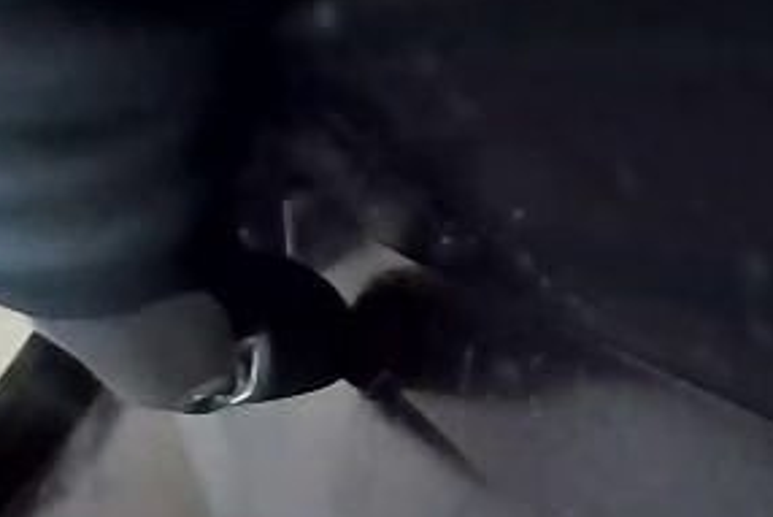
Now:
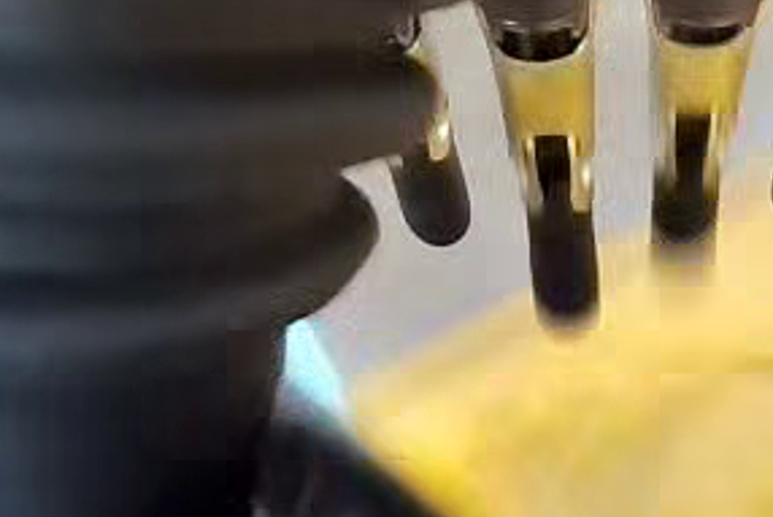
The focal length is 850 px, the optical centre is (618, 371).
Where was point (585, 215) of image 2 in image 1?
moved
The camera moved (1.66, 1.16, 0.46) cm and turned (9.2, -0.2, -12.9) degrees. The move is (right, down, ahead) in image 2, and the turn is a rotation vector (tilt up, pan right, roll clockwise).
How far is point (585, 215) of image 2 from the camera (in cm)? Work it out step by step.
In image 1: it moved, so can't triangulate
Depth ≈ 13.6 cm
